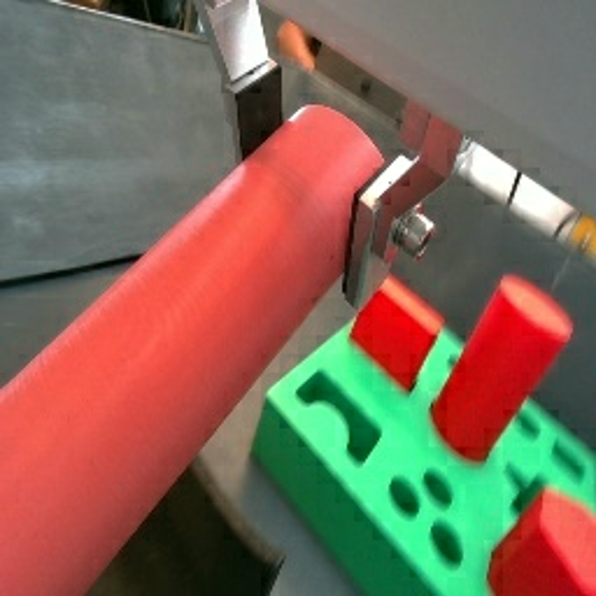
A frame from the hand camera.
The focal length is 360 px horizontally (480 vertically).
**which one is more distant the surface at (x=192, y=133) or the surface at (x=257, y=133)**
surface at (x=192, y=133)

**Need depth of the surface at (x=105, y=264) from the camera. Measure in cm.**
37.0

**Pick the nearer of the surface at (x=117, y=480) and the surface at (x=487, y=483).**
surface at (x=117, y=480)

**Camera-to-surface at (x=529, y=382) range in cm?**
24.9

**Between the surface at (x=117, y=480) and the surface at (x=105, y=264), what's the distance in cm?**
32.2

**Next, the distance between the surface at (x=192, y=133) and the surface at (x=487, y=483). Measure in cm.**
42.0

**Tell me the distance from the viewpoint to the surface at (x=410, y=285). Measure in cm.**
54.3

